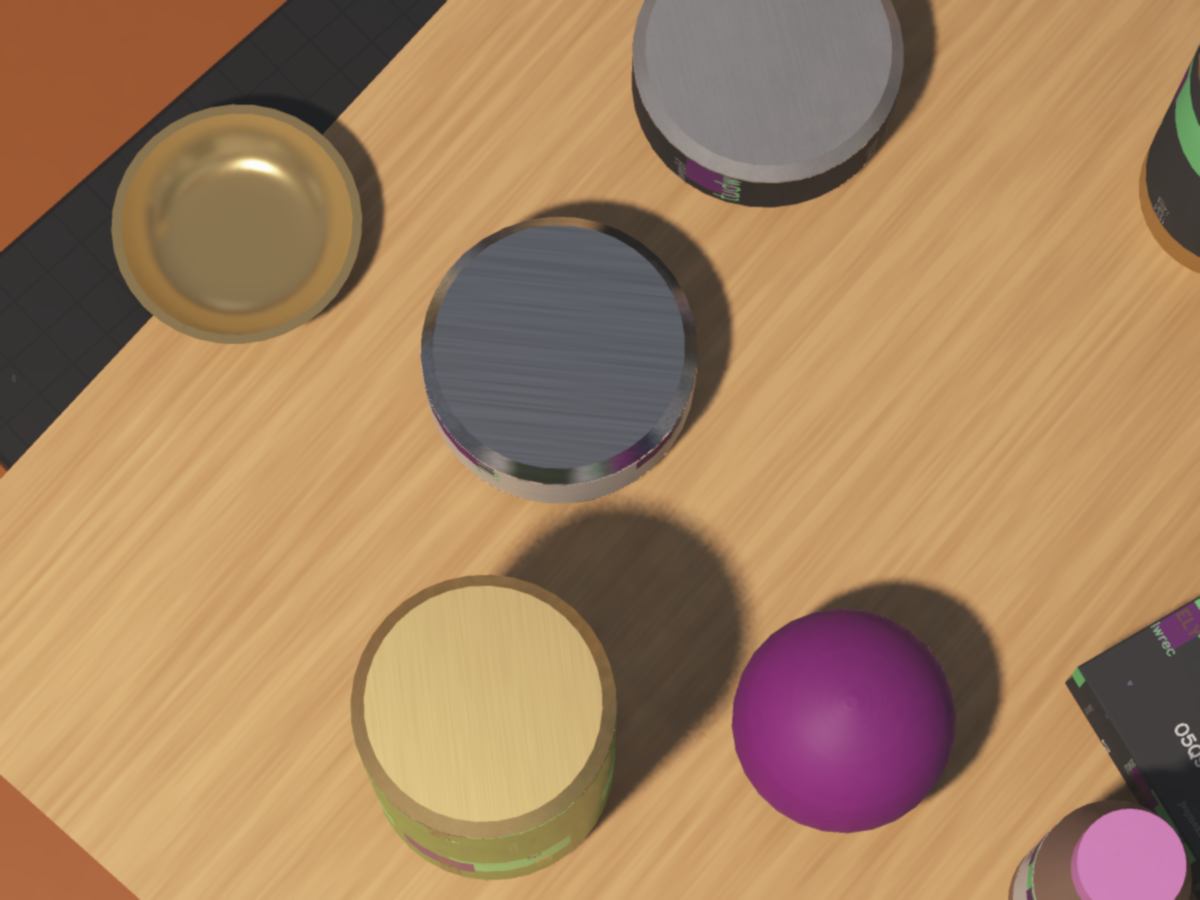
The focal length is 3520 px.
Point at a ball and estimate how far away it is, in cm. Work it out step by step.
Position in the image: (843, 720)
Opposite edges: (737, 688), (950, 753)
Span in pixels = √((950 − 737)² + (753 − 688)²) = 223 px
True span ≈ 6.5 cm
Distance = focal length × true span / span in pixels = 3520 × 6.5 / 223 = 102.6 cm
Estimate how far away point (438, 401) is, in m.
1.073
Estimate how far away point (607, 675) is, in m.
0.978
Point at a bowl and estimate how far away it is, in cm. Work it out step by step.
Position in the image: (236, 224)
Opposite edges: (112, 224), (361, 224)
Span in pixels = 361 − 112 = 249 px
True span ≈ 7.8 cm
Distance = focal length × true span / span in pixels = 3520 × 7.8 / 249 = 110.3 cm
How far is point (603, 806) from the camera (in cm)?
106.6
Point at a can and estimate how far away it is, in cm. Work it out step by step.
Position in the image: (559, 359)
Opposite edges: (552, 502), (565, 217)
Span in pixels = √((565 − 552)² + (502 − 217)²) = 285 px
True span ≈ 8.8 cm
Distance = focal length × true span / span in pixels = 3520 × 8.8 / 285 = 108.7 cm
